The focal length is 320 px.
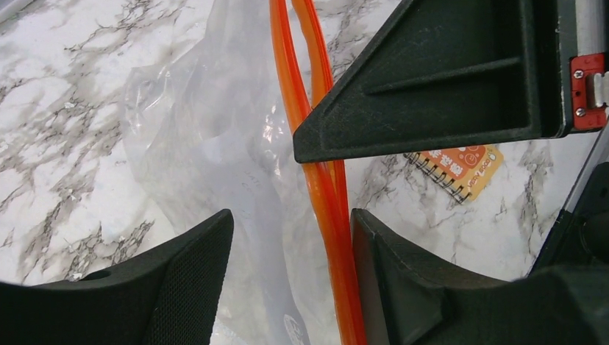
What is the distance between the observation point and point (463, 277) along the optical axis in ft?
0.23

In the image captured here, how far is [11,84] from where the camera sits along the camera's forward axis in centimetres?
39.4

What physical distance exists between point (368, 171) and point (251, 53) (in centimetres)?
21.8

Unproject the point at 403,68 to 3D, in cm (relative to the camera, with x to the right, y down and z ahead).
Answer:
(3.5, -3.7, 11.2)

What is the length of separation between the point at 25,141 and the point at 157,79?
16.7 centimetres

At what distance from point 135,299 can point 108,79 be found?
42.4cm

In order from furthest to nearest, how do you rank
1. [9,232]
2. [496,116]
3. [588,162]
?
1. [588,162]
2. [9,232]
3. [496,116]

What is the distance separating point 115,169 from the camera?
0.37 metres

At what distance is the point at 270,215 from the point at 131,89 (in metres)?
0.24

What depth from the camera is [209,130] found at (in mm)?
390

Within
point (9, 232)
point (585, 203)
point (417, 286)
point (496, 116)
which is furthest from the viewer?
point (585, 203)

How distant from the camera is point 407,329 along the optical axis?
0.07 metres

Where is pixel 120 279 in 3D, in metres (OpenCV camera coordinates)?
(-0.040, 0.023, 0.069)

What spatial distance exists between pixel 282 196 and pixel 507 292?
0.33 m

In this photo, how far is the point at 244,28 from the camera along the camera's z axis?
0.43 meters

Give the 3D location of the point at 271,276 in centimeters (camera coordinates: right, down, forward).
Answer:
(-3.5, 11.3, 34.4)

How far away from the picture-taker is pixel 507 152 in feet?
1.32

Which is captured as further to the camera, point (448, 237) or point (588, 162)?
point (588, 162)

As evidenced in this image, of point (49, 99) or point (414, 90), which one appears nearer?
point (414, 90)

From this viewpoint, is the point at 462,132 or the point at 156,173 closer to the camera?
the point at 462,132

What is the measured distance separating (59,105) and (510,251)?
0.57m

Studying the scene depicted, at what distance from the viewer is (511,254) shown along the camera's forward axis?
14.37 inches

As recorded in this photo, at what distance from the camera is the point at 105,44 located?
0.42 metres
